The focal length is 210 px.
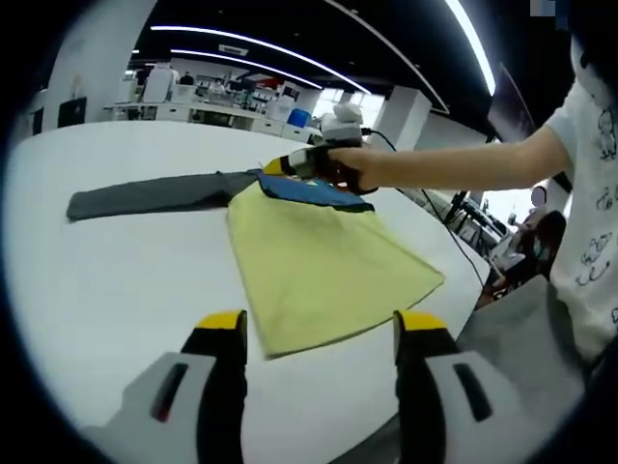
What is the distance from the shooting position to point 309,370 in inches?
5.63

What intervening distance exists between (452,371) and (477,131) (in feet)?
19.222

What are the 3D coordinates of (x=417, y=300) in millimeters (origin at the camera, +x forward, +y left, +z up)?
(275, -155, -114)

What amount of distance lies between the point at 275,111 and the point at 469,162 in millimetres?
2595

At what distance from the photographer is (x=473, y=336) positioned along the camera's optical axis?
23.2 cm

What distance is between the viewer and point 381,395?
13.4cm

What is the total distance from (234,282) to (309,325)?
8.9cm

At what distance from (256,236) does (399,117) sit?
15.784 ft

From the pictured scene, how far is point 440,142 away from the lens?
4.377 meters

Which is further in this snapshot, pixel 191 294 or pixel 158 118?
pixel 158 118

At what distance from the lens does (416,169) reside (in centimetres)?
27.2

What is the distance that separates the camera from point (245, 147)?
657 millimetres

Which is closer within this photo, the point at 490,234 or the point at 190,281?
the point at 190,281

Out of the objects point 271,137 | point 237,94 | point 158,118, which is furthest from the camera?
point 237,94

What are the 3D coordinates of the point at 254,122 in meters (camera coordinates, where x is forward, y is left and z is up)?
(2.126, 0.758, 1.244)

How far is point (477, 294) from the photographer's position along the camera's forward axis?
1.191ft

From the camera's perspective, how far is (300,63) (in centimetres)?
467.4

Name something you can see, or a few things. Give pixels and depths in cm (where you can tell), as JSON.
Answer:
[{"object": "white table", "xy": [106, 280]}, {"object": "dark grey sleeve", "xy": [154, 193], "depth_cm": 25.3}]
